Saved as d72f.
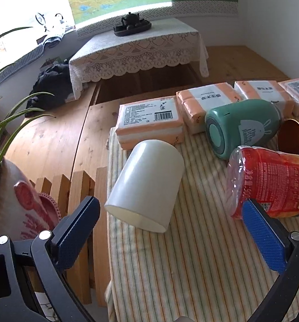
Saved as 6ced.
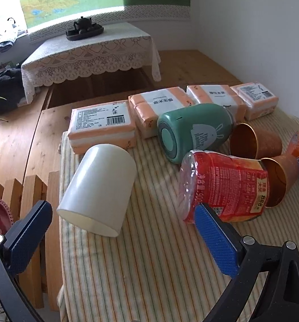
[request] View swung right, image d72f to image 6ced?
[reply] Yes.
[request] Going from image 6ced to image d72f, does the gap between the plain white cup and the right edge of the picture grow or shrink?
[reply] Shrink.
